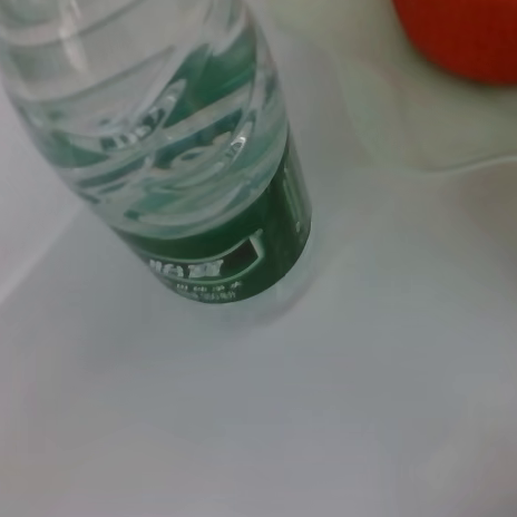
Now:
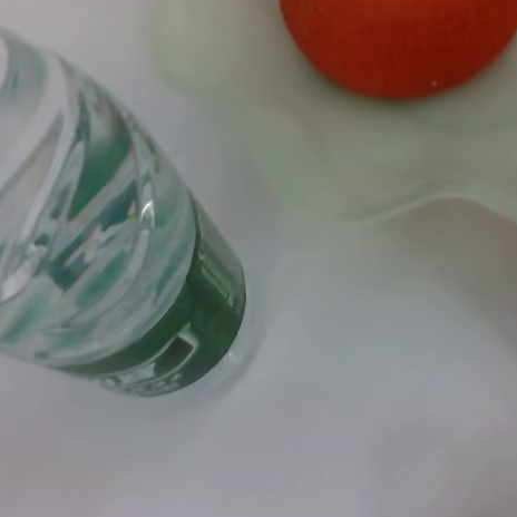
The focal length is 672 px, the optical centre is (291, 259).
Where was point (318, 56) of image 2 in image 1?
[417, 28]
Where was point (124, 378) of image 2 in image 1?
[193, 269]
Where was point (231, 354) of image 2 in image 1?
[282, 288]
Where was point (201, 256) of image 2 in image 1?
[285, 169]
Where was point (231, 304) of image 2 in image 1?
[297, 230]
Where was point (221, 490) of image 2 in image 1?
[250, 406]
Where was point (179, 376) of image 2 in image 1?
[239, 284]
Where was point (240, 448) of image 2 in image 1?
[274, 372]
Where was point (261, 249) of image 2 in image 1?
[328, 199]
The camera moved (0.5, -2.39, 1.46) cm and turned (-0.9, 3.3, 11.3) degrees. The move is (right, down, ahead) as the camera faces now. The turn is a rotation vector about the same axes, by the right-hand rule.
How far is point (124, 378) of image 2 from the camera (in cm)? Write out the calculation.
Match in image 1: (193, 269)
Lens distortion: small
Without the rotation = (193, 269) rotated by (0.9, -3.3, -11.3) degrees = (156, 282)
Disparity in y = 282 - 378 = -96 px
Pixels from centre = 282 - 259 = 23 px
Depth = (focal length * move down - pixels from centre * move ahead) / disparity = (672 * (-2.39) - 23 * 1.46) / (-96) = (-1606.08 - 33.58) / (-96) = -1639.66 / (-96) = 17.1 cm
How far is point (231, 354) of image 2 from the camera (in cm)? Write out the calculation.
Match in image 1: (282, 288)
Lens distortion: small
Without the rotation = (282, 288) rotated by (0.9, -3.3, -11.3) degrees = (248, 283)
Disparity in y = 283 - 354 = -71 px
Pixels from centre = 283 - 259 = 24 px
Depth = (focal length * move down - pixels from centre * move ahead) / disparity = (672 * (-2.39) - 24 * 1.46) / (-71) = (-1606.08 - 35.04) / (-71) = -1641.12 / (-71) = 23.1 cm
